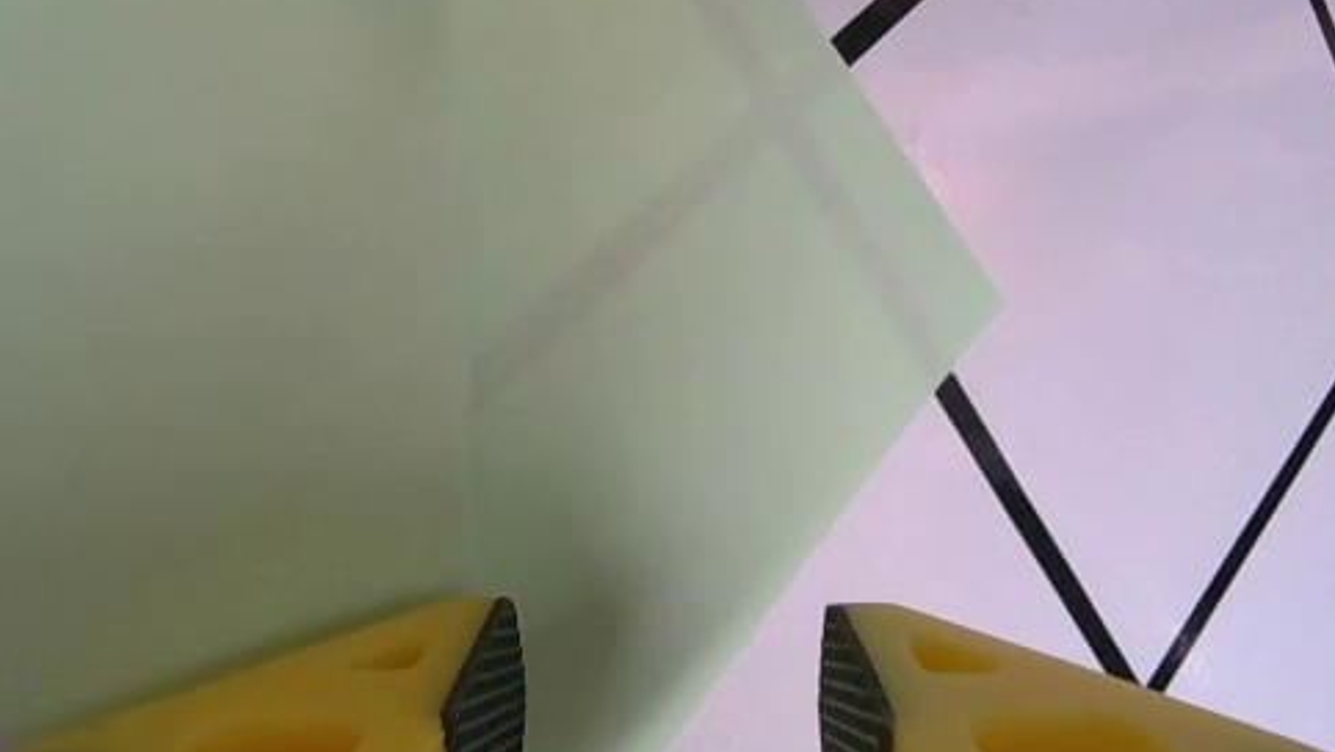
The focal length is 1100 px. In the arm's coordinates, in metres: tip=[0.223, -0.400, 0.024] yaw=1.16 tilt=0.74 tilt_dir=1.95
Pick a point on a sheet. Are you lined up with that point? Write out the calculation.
Sheet: pixel (136, 305)
Where the gripper would land, going straight down: (589, 611)
Gap right in the image ≈ -0.041 m
Gap up in the image ≈ 0.030 m
Image right, in the arm's axes = (cos(yaw), sin(yaw)) = (cos(1.16), sin(1.16)) = (0.399, 0.917)
Image up, in the arm's axes = (-sin(yaw), cos(yaw)) = (-0.917, 0.399)
Move = gap right * image right + gap up * image up = -0.041 * (0.399, 0.917) + 0.030 * (-0.917, 0.399) = (-0.044, -0.026) m
Goal = tip + move = (0.223, -0.400) + (-0.044, -0.026) = (0.179, -0.426) m
Distance to move = sqrt((-0.044)^2 + (-0.026)^2) = 0.051 m
Lined up (within 0.02 m)? 0.051 >= 0.02, so no
